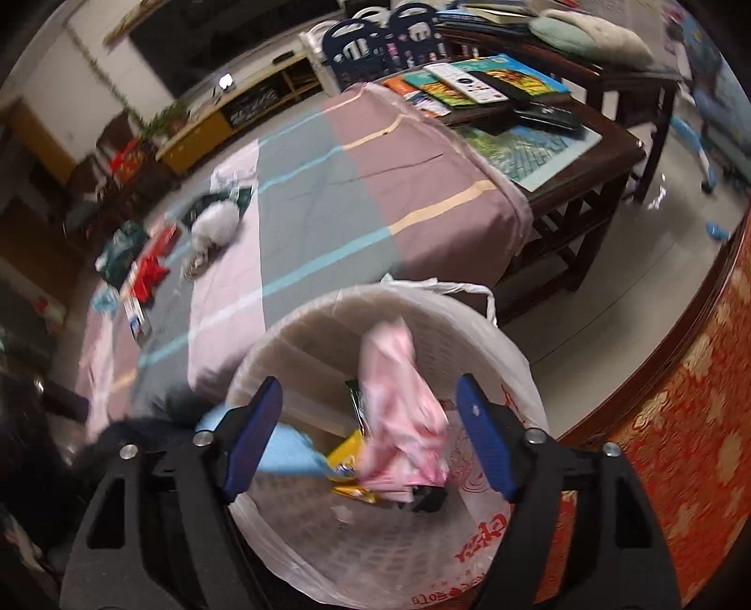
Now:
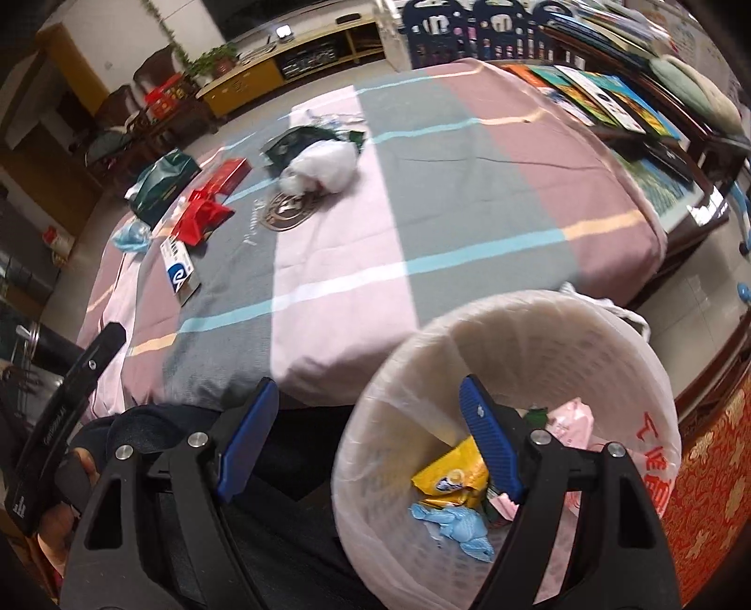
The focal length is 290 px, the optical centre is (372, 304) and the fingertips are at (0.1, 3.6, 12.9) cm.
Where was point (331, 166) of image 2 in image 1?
[214, 226]
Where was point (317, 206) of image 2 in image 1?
[216, 257]
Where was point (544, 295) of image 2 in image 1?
[353, 290]
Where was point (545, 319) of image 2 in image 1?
[359, 310]
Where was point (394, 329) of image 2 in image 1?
[252, 339]
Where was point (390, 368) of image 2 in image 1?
[243, 368]
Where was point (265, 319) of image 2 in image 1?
[185, 347]
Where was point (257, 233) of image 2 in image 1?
[181, 285]
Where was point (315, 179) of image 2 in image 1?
[208, 237]
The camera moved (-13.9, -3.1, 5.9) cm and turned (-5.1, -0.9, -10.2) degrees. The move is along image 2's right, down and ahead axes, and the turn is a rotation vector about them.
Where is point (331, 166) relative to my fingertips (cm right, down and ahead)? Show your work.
In image 1: (214, 226)
Lens distortion: too large to triangulate
Depth ≈ 27.1 cm
Right of the camera ≈ -4.2 cm
Down from the camera ≈ -14.2 cm
Offset = (right, down, depth) − fingertips = (-4.2, -14.2, 27.1) − (0.1, 3.6, 12.9) = (-4.3, -17.8, 14.2) cm
Would the fingertips close on that exact spot? no
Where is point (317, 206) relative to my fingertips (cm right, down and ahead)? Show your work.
In image 1: (216, 257)
Lens distortion: too large to triangulate
Depth ≈ 30.9 cm
Right of the camera ≈ -6.1 cm
Down from the camera ≈ -11.0 cm
Offset = (right, down, depth) − fingertips = (-6.1, -11.0, 30.9) − (0.1, 3.6, 12.9) = (-6.2, -14.6, 18.0) cm
Would the fingertips close on that exact spot? no
